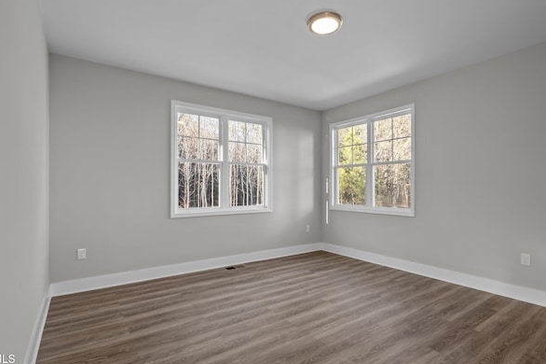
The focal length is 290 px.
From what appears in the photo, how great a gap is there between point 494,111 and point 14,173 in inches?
174

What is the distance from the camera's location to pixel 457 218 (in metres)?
3.69

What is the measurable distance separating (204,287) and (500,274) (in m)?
3.44

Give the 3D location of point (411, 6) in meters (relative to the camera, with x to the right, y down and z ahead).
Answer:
(1.17, -1.48, 2.42)

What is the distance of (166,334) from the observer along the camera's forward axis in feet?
8.07

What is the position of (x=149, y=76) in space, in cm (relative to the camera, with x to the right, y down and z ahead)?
(-165, -142, 397)

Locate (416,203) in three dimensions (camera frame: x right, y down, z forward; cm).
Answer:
(206, 31, 413)

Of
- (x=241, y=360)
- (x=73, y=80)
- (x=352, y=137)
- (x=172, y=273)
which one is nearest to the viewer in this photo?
(x=241, y=360)

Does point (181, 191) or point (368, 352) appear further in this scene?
point (181, 191)

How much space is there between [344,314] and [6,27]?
3.11 m

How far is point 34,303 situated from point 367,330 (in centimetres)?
260

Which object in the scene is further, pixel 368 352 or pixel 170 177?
pixel 170 177

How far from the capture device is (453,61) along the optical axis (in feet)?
11.3

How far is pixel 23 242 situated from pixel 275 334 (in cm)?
187

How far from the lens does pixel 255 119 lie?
495cm

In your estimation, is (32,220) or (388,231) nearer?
(32,220)

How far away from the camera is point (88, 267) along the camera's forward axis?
3.54 m

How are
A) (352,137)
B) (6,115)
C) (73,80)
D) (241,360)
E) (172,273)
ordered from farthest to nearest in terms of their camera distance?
1. (352,137)
2. (172,273)
3. (73,80)
4. (241,360)
5. (6,115)

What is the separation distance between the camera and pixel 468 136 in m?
3.59

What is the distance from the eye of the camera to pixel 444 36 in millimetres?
2884

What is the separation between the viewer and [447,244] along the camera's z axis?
3775 mm

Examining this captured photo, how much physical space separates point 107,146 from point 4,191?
246cm

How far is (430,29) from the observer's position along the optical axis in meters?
2.76
